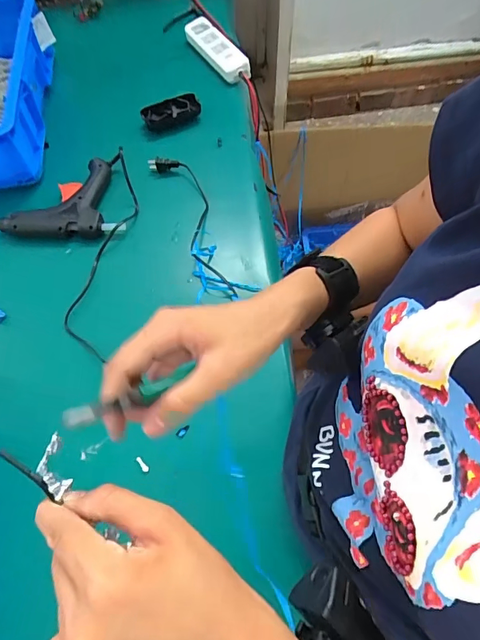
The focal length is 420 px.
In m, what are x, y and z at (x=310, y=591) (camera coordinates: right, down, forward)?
(0.040, 0.156, 0.250)

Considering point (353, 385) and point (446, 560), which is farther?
point (353, 385)

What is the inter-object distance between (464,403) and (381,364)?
0.056m

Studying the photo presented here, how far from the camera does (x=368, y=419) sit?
0.267 metres

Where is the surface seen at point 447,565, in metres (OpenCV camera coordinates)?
(0.092, 0.109, 0.193)

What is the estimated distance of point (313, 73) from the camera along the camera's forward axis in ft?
3.674

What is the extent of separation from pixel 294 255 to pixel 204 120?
0.473 meters

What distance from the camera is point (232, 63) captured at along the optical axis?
69.2cm

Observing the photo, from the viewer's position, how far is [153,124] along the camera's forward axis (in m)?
0.705

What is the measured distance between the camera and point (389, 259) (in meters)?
0.358

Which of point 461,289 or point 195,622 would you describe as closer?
point 195,622

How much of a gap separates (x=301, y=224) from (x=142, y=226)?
2.070 feet

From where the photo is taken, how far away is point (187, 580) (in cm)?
19.4

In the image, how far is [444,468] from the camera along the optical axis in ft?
0.701

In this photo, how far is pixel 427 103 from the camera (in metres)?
1.353

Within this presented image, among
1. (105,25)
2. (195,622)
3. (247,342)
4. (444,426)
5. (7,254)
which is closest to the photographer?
(195,622)

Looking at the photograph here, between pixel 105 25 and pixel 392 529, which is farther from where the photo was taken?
pixel 105 25

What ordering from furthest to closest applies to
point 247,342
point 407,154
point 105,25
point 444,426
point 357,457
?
point 407,154 > point 105,25 > point 357,457 > point 247,342 > point 444,426

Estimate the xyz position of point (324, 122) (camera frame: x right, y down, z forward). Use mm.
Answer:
(256, -602, 1275)

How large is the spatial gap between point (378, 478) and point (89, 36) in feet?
3.017

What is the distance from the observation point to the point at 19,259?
0.636m

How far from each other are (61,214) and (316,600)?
0.588m

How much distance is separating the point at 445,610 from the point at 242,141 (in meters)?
0.679
